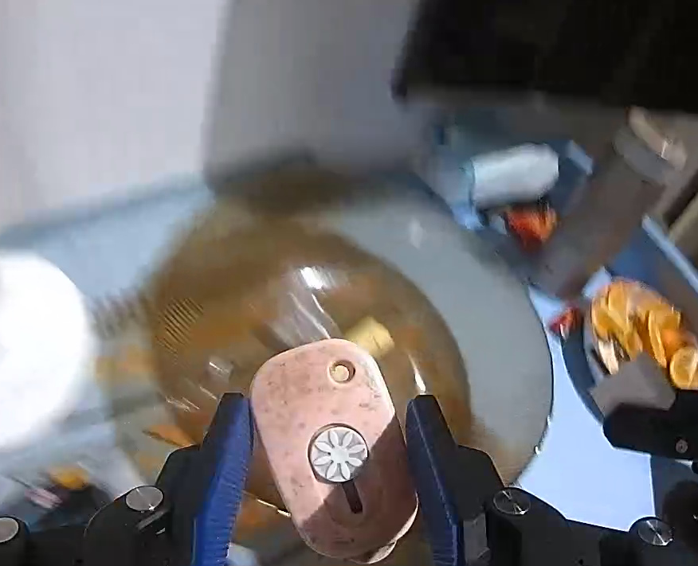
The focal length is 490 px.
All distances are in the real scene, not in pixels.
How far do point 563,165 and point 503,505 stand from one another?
563 mm

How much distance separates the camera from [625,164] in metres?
0.363

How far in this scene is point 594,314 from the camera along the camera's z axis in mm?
442

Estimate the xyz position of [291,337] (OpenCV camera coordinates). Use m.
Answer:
(-0.042, 0.039, 0.354)

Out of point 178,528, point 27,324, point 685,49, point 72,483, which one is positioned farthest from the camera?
point 685,49

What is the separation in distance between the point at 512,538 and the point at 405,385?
0.296m

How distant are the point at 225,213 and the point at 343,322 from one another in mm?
124

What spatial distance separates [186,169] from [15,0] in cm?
21.2

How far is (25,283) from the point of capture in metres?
0.302

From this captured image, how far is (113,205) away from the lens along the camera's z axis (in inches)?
14.82

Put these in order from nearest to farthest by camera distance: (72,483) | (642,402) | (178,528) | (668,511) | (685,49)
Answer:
(178,528) → (642,402) → (72,483) → (668,511) → (685,49)

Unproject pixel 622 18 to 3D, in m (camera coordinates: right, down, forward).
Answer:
(0.257, -0.243, 0.355)

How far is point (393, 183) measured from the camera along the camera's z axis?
1.717ft

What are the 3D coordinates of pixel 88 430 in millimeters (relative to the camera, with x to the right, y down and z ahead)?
(-166, 95, 272)

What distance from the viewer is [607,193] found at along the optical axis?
0.388 metres

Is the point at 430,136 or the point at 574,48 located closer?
the point at 574,48

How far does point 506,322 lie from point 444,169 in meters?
0.202

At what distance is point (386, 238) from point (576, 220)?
7.19 inches

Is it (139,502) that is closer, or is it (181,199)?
(139,502)

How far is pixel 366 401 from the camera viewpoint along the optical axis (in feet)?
0.398

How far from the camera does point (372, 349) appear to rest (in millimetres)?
363

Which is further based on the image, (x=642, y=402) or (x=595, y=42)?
(x=595, y=42)

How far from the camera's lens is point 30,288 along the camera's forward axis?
300mm
